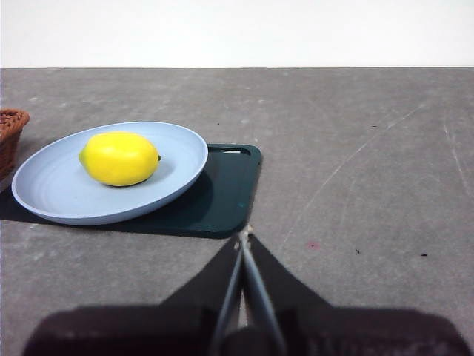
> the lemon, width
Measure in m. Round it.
Best guess: 0.06 m.
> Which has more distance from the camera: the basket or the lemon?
The basket, by depth.
